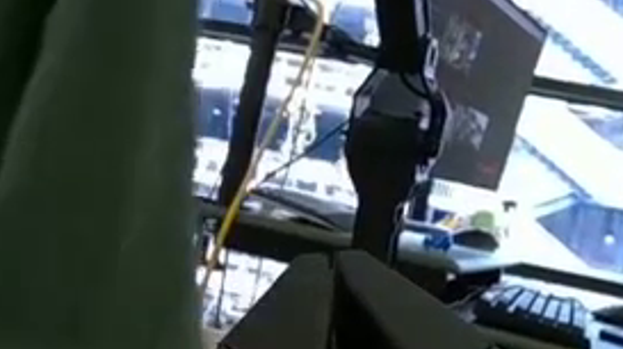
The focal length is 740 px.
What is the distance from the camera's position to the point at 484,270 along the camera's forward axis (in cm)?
129.4

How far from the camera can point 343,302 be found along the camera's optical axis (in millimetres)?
90

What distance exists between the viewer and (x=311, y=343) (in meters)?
0.076

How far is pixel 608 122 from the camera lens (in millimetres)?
3504

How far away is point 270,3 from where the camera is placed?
1292 millimetres

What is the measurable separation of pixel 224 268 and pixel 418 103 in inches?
27.44

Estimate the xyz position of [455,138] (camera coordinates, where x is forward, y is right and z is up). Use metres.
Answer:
(1.475, 0.277, 0.072)

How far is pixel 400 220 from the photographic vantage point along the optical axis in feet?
2.311

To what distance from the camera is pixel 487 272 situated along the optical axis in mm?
1307

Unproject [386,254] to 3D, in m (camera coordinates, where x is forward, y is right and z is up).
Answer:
(0.711, 0.069, -0.075)

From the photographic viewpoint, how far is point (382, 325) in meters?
0.080

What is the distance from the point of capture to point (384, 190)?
2.286ft

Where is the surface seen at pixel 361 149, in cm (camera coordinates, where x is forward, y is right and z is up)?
(69.7, 4.5, 2.4)
